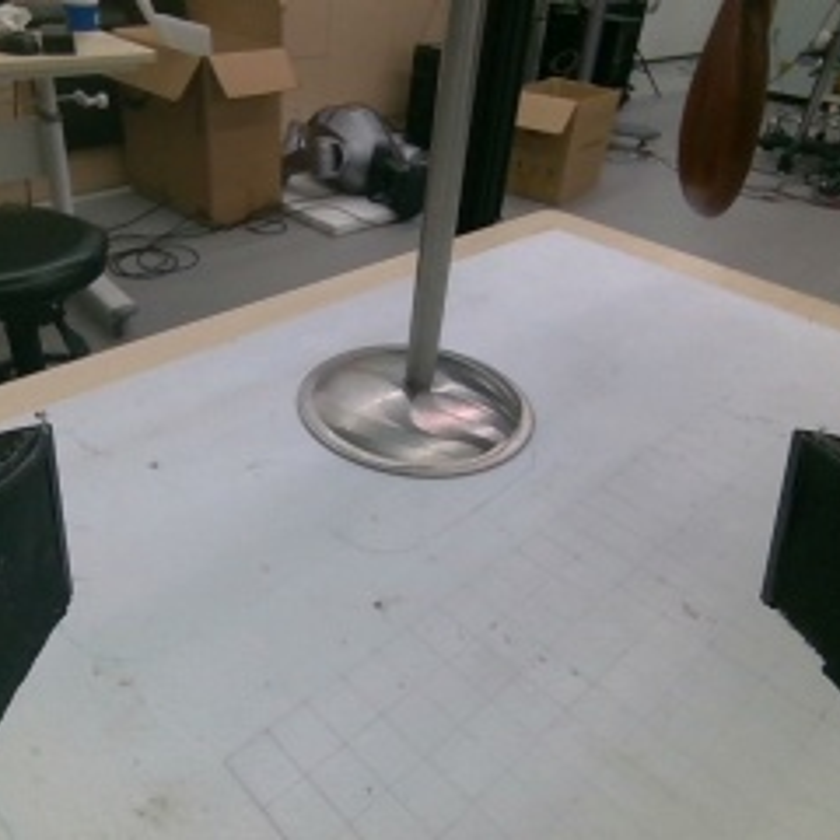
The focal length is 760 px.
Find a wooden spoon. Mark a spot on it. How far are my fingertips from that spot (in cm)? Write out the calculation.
Where the fingertips would meet: pixel (404, 470), depth ≈ 11.4 cm
Wooden spoon: pixel (719, 131), depth ≈ 35.4 cm
Ahead = object depth − fingertip depth = 35.4 − 11.4 = 24.0 cm
Right of the fingertips ≈ 16.8 cm
Down from the fingertips ≈ -14.3 cm
Straight-line distance = √(ahead² + right² + down²) = √(24.0² + 16.8² + (-14.3)²) = 32.6 cm
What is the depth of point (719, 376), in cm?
54.1
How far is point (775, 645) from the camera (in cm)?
34.2
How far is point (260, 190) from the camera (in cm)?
258.6
